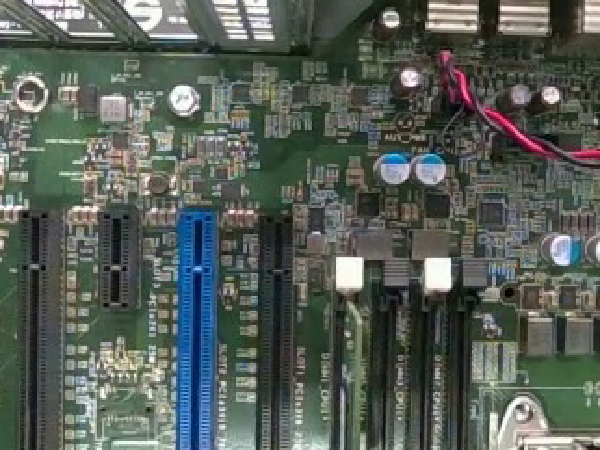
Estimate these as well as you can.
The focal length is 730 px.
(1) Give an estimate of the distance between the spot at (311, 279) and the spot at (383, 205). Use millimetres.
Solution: 28 millimetres.
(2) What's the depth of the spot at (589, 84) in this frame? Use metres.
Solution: 0.198 metres.
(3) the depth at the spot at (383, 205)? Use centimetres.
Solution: 19.9 centimetres.
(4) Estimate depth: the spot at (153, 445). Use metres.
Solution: 0.200 metres.
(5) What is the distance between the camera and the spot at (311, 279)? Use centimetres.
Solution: 19.9 centimetres.
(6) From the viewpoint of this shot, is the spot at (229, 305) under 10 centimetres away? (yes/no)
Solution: No.
